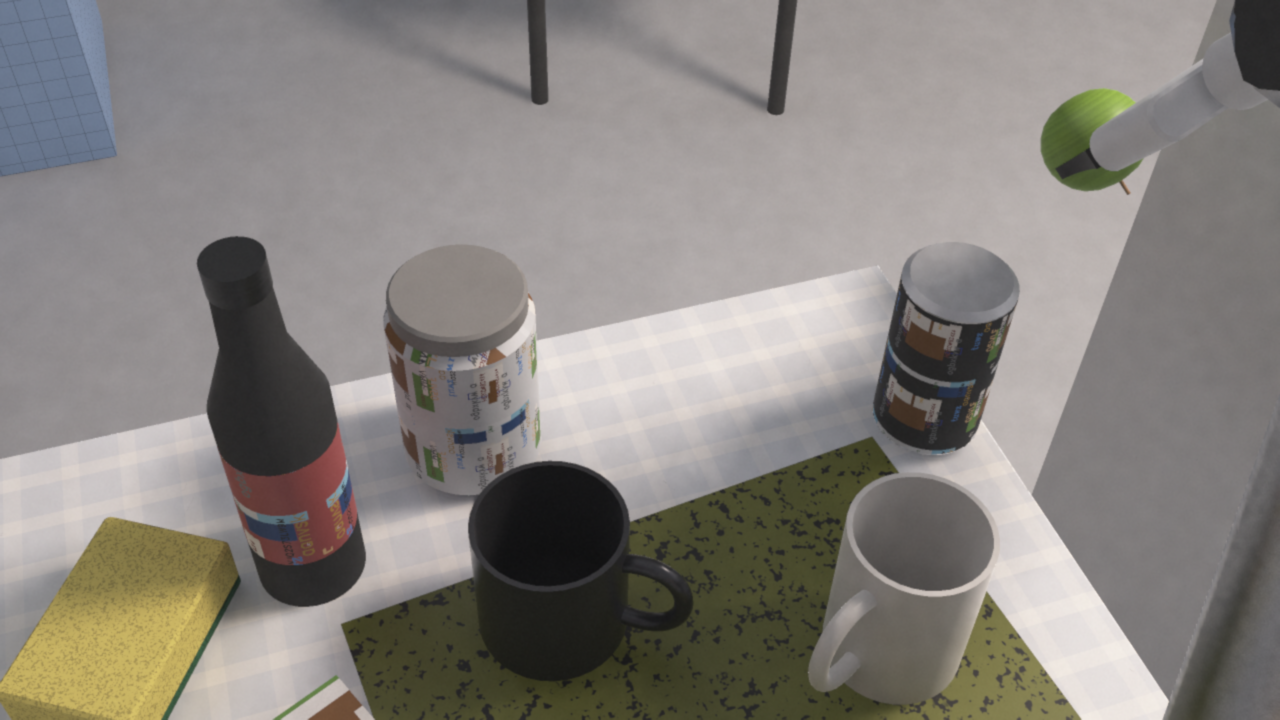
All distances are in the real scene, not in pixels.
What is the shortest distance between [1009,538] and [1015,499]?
0.030m

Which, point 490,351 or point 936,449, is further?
point 936,449

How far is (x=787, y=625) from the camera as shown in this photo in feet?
2.436

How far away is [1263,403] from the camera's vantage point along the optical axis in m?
0.930

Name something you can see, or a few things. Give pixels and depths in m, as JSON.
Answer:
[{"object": "jar", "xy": [463, 366], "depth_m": 0.716}, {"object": "mug", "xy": [894, 618], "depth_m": 0.656}]

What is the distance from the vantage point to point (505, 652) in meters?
0.708

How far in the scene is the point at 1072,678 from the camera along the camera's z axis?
2.375 ft

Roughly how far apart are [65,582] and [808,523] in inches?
16.08

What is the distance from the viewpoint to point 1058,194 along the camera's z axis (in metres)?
2.044

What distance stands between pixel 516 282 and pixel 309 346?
1.123 m

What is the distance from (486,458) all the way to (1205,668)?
417mm

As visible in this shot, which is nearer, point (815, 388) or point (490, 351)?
point (490, 351)

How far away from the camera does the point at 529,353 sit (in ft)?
2.441

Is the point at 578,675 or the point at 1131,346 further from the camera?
the point at 1131,346

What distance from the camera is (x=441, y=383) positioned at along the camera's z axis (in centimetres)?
72.3

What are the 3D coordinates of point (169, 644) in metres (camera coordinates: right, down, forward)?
(-0.238, 0.144, 0.685)

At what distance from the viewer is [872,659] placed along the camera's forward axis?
27.08 inches

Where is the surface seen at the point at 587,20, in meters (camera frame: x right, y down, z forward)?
(-0.091, -0.588, 2.345)
